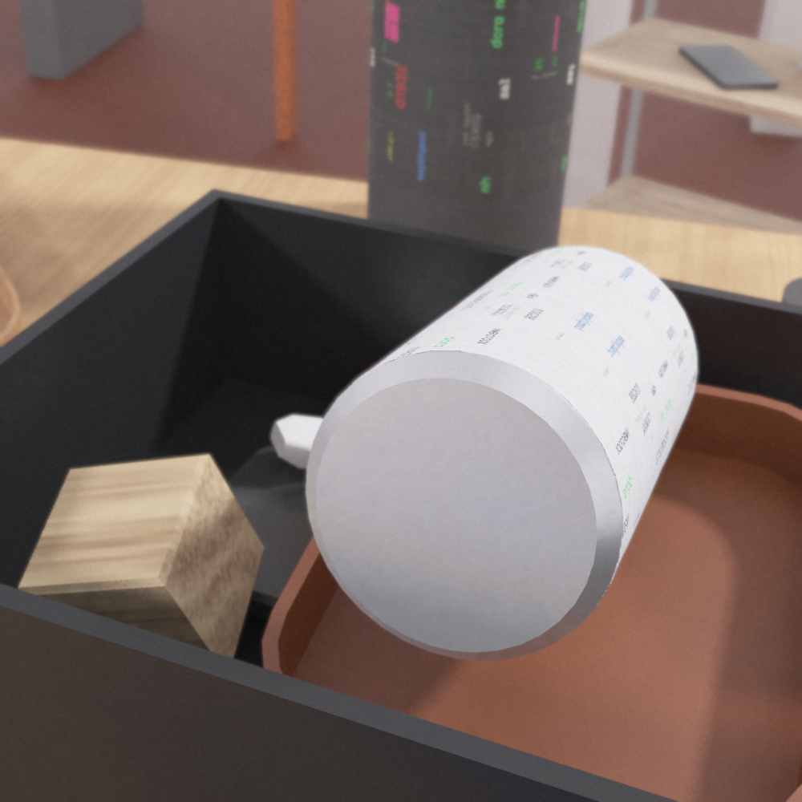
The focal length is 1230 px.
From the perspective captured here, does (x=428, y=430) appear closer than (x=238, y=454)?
Yes

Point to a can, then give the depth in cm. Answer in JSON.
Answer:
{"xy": [504, 455], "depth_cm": 23.4}

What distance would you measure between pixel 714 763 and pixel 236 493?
0.16 m

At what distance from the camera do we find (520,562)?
0.785ft

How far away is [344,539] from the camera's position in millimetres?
252

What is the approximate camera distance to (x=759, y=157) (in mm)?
3045

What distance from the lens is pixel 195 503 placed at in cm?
29.9

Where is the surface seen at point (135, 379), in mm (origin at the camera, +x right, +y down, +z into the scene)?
(-84, -7, 389)

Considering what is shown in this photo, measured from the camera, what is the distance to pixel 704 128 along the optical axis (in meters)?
3.20

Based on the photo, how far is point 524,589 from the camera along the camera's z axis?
0.24 meters

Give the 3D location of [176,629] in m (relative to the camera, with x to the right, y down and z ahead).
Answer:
(-0.054, 0.055, 0.293)

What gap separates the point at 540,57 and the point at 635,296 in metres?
0.20

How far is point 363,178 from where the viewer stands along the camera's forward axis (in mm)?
2846

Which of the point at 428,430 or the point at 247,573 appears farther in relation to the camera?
the point at 247,573

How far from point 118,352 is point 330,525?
0.487ft

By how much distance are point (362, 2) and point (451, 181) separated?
3.79 m

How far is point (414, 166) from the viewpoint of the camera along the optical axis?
50.6cm
